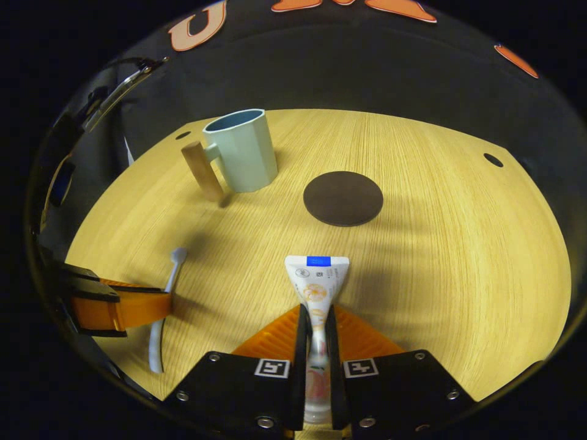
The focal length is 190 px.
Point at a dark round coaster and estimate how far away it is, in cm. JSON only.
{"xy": [343, 198], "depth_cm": 20.5}
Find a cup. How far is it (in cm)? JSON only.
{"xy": [241, 150], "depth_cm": 17.8}
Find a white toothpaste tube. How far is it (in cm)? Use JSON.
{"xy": [317, 278], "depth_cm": 13.9}
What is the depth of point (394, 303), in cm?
13.6
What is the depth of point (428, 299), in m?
0.133
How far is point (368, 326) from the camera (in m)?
0.104
